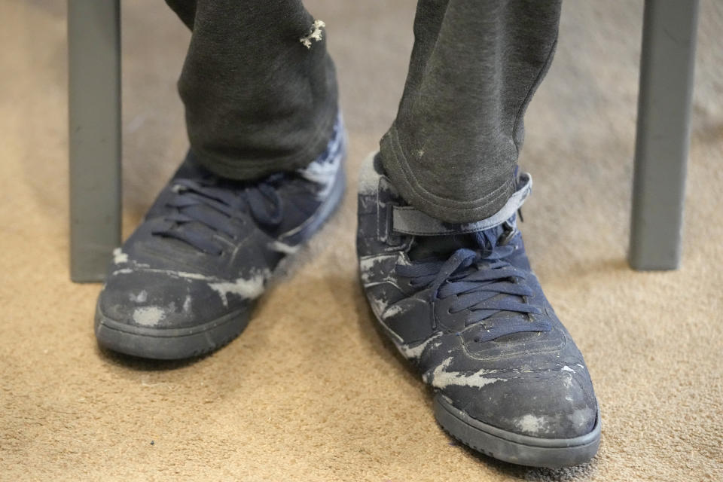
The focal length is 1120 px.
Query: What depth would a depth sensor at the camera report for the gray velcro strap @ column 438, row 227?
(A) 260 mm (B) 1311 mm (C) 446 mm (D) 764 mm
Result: D
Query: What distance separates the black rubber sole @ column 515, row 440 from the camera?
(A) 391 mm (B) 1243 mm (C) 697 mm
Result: C
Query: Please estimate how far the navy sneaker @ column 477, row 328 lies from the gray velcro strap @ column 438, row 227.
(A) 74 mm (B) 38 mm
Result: A
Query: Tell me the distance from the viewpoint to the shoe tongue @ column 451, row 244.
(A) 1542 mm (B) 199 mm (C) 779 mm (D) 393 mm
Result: C
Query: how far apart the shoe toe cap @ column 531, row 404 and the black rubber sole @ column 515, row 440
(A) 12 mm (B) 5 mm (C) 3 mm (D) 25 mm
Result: D
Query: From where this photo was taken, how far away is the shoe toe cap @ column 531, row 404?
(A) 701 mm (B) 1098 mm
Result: A
